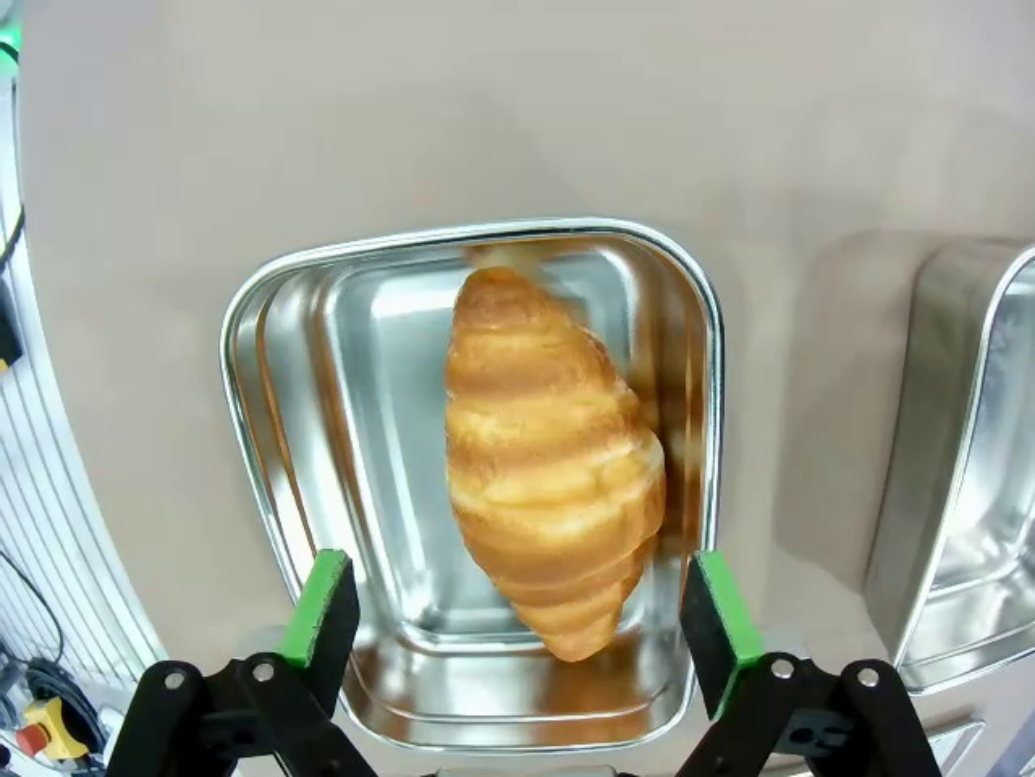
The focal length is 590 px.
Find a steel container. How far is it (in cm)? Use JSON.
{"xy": [299, 407], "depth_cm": 17.7}
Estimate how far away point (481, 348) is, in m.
0.16
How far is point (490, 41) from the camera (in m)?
0.16
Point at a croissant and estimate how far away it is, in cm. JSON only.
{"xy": [550, 470], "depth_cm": 16.2}
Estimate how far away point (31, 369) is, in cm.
36.4
